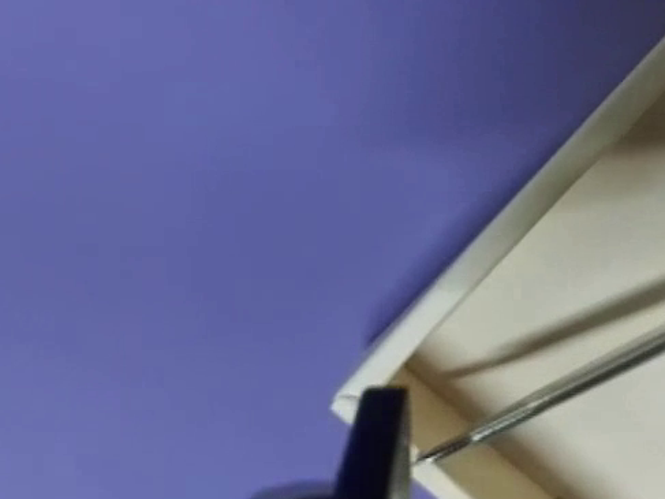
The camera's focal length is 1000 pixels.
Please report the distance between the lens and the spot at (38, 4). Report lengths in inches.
9.5 in.
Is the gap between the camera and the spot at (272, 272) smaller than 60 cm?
Yes.
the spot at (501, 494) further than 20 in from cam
No.
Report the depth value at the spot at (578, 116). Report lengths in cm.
21.4 cm.
